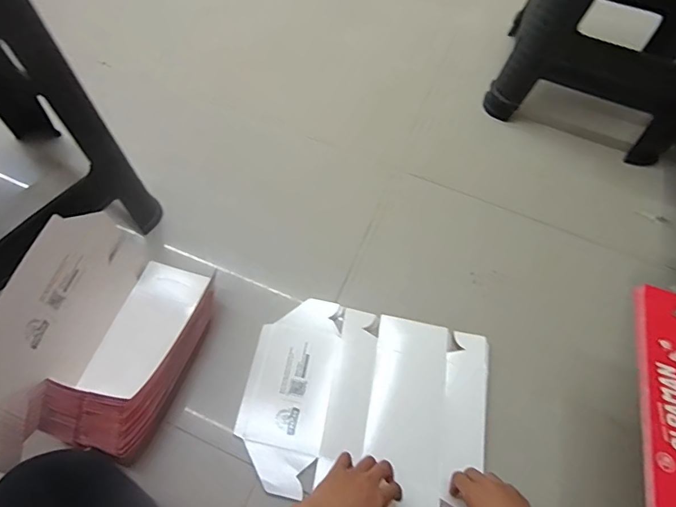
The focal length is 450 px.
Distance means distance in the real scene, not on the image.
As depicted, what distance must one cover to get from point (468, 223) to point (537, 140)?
36.0 centimetres

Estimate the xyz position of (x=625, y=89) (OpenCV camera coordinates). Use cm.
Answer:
(54.5, -31.2, 90.6)

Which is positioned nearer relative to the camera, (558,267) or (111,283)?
(111,283)

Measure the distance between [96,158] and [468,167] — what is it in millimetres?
703

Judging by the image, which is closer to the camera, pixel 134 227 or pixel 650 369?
pixel 650 369

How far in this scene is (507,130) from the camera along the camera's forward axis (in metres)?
1.035

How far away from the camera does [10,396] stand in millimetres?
498

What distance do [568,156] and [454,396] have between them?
630mm

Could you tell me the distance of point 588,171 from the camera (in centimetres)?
99.9

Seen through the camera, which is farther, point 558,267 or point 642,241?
point 642,241

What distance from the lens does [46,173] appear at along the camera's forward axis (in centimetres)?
83.9

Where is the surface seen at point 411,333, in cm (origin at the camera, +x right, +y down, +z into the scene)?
(11.6, 12.8, 73.4)

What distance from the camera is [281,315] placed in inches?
28.22

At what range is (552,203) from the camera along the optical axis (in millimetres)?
949

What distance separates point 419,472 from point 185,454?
326 millimetres

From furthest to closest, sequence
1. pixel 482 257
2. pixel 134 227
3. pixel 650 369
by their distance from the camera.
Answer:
pixel 482 257 > pixel 134 227 > pixel 650 369

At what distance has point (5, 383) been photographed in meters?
0.492

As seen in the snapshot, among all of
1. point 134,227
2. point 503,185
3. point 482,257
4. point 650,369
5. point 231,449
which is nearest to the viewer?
point 650,369

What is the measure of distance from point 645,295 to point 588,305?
194 mm

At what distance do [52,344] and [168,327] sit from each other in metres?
0.146

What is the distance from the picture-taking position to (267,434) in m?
0.627

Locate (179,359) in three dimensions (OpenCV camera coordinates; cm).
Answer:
(-22.0, 14.7, 60.6)

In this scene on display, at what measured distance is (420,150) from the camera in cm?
96.5
